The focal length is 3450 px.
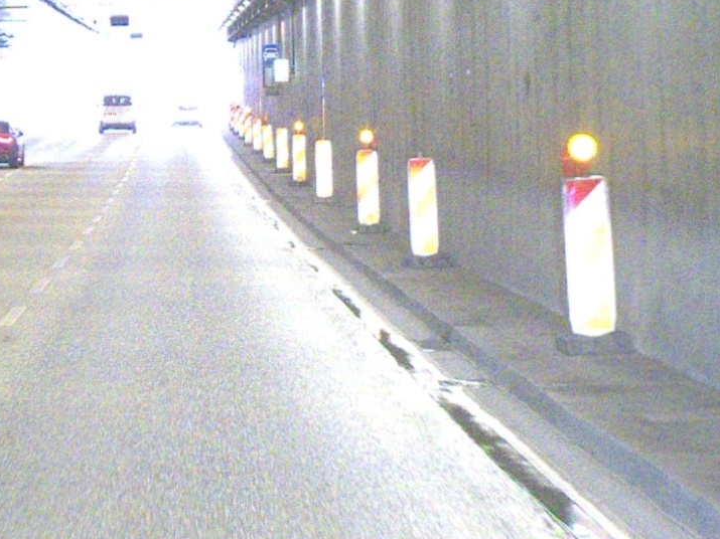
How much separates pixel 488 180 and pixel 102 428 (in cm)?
1869

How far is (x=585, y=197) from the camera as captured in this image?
27.5m

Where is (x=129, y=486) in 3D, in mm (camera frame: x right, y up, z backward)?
(-1045, -980, -15677)

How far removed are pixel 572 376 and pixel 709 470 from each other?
19.6 ft

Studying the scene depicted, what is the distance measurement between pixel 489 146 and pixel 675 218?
14638 millimetres

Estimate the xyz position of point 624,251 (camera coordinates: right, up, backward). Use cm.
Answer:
(176, 11, -2298)

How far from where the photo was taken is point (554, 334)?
83.0ft

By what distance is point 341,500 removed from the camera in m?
15.5

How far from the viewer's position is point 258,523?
47.1 feet

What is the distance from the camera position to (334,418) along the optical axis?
64.2 feet

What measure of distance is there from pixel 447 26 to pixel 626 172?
66.7ft

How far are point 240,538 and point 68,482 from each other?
2405 millimetres

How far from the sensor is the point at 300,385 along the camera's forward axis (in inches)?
880

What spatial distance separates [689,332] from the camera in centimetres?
2155

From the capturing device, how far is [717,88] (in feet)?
67.2

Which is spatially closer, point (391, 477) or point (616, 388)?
point (391, 477)

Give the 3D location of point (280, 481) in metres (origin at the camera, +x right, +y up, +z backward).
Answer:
(-0.37, -0.98, -16.05)

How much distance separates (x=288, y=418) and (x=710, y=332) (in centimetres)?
267

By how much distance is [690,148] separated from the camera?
70.7ft
